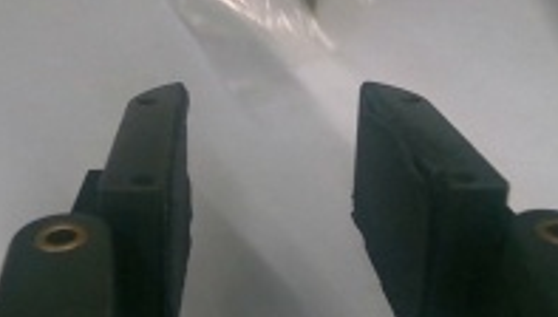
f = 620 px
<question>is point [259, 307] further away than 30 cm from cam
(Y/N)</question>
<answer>N.</answer>
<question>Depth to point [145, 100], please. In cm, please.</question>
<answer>9.5 cm.</answer>
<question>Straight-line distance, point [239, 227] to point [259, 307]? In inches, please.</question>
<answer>0.7 in.</answer>
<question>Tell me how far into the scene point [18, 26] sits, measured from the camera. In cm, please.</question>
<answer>16.1 cm.</answer>
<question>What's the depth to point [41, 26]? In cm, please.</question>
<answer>16.2 cm.</answer>
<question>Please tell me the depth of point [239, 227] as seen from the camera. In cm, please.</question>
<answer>13.9 cm.</answer>
